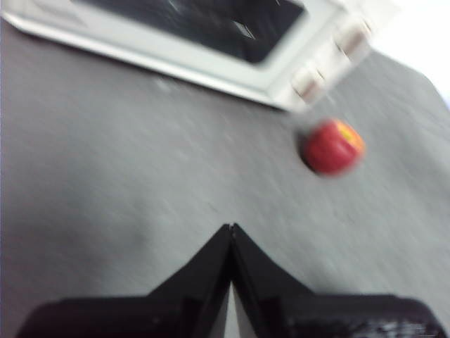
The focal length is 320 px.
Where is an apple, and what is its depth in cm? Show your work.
Location: (332, 147)
Opposite edges: (312, 168), (351, 129)
Span in pixels = sqrt((351 - 312)^2 + (168 - 129)^2) = 55 px
Real span: about 7.4 cm
Depth = focal length * real span / span in pixels = 320 * 7.4 / 55 = 43.1 cm
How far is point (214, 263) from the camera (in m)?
0.10
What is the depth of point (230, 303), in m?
0.29
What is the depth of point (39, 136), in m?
0.28
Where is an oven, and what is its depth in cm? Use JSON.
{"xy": [211, 42], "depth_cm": 35.2}
